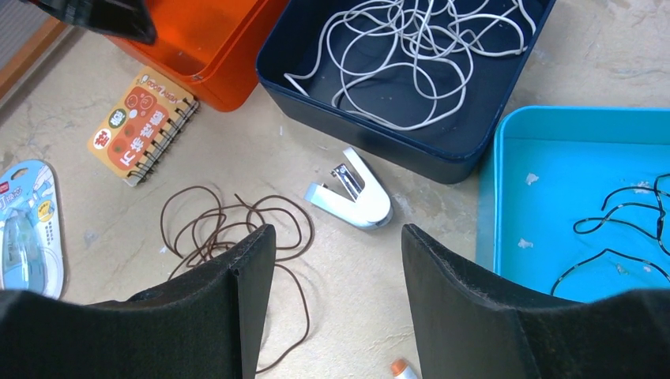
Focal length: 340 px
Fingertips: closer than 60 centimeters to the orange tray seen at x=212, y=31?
Yes
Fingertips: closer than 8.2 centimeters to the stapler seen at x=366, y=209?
No
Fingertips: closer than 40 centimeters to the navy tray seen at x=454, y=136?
Yes
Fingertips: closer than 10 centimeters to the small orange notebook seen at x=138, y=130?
No
